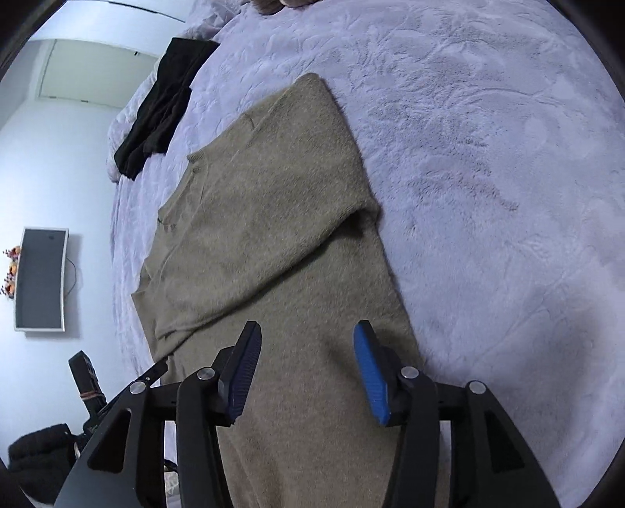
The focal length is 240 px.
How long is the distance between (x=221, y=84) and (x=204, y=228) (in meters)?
0.227

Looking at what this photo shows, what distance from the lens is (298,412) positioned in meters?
0.147

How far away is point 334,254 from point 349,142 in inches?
2.83

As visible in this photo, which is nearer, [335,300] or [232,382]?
[232,382]

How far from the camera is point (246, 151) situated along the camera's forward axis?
0.187 meters

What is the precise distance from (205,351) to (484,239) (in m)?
0.250

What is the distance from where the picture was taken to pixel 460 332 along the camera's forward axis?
0.300 ft

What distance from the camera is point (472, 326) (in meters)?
0.088

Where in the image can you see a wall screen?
(39, 279)

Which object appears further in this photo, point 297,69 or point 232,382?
point 297,69

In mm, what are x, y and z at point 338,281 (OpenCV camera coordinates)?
(18, 9, 137)

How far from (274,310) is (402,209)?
107 mm

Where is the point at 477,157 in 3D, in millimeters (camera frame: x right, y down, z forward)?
(85, -54, 89)

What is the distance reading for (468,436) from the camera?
0.045m

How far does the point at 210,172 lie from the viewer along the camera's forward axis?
9.08 inches

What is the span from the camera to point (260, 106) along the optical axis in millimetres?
194

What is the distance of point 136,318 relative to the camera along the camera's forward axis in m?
0.429

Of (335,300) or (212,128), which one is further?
(212,128)
